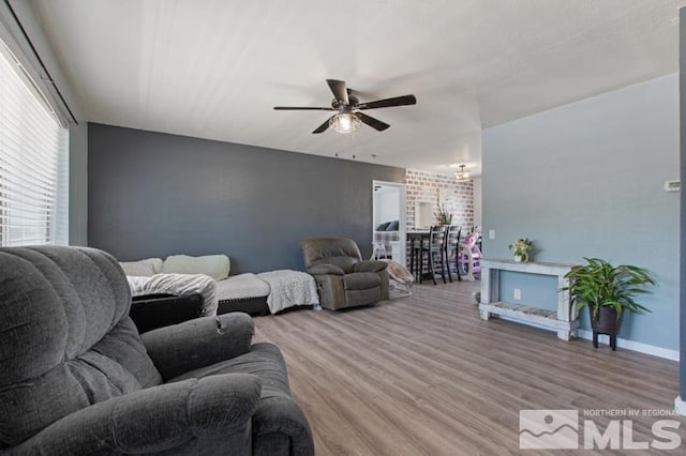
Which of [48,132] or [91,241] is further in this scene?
[91,241]

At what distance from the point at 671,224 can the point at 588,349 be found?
4.26 feet

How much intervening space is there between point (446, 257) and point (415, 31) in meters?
5.10

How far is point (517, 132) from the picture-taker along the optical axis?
3752 mm

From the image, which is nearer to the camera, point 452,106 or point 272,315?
point 452,106

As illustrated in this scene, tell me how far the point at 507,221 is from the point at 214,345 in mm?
3620

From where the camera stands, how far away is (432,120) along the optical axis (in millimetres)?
3777

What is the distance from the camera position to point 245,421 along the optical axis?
0.88 meters

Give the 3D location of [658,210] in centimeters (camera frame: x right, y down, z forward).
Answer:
(280, -16, 274)

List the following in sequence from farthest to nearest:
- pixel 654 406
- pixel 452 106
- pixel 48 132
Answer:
pixel 452 106 → pixel 48 132 → pixel 654 406

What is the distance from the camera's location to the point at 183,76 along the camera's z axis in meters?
2.68

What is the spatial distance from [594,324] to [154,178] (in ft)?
17.3

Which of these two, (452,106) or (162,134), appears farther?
(162,134)

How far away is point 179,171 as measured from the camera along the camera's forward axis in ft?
14.2

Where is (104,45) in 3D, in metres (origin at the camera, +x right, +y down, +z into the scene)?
(-1.73, -1.33, 2.24)

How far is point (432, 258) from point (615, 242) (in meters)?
3.47

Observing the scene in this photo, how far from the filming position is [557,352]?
2.76 meters

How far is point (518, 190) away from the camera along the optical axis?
377 cm

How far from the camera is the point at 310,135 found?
4340 mm

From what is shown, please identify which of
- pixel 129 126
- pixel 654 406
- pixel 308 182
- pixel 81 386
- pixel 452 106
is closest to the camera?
pixel 81 386

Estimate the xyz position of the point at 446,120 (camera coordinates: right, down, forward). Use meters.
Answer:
(1.27, -1.32, 3.79)

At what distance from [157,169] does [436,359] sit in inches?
162

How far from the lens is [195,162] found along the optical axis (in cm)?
444
